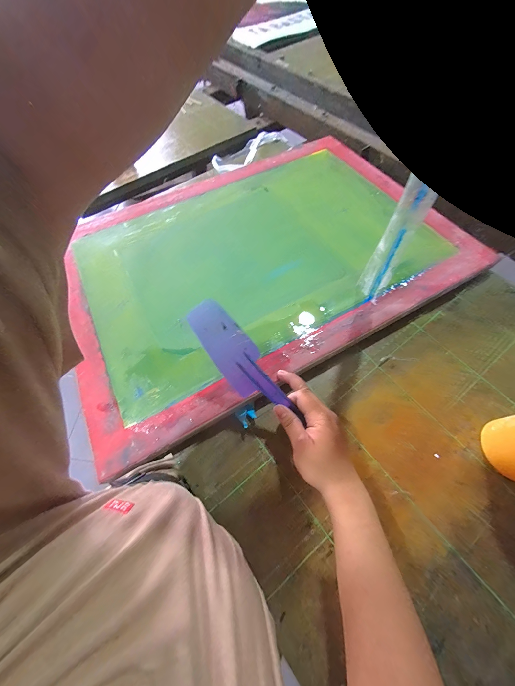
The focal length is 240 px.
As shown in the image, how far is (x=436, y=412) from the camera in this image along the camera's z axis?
1.097 ft

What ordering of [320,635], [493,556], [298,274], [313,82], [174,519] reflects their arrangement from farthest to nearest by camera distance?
[313,82] > [298,274] > [493,556] > [320,635] > [174,519]

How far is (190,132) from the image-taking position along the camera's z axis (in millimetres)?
673

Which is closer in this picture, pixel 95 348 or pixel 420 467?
pixel 420 467

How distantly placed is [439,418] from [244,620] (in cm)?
31.4

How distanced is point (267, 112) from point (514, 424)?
0.913m

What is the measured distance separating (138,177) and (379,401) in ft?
2.384

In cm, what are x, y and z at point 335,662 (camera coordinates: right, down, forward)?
(7.4, 30.4, 23.3)

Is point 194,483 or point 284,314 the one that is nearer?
point 194,483

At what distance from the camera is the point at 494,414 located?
326mm

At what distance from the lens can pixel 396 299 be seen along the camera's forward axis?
0.379 m

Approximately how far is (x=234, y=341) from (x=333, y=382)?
171 millimetres

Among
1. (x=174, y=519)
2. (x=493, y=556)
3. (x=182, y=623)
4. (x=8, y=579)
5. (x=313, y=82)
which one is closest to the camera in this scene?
(x=8, y=579)

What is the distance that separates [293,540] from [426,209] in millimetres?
373

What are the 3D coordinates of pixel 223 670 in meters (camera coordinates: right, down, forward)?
(-0.021, 0.199, 0.148)

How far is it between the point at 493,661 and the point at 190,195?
0.770 m

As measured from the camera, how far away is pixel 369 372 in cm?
36.0

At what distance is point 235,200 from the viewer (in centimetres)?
50.4

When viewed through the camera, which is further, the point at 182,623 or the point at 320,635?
the point at 320,635

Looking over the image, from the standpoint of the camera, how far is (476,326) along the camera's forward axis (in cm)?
38.7

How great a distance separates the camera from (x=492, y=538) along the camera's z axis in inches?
10.71

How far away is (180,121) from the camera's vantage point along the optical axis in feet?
2.203

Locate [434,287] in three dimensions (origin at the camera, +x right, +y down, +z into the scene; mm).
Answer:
(277, -87, 383)
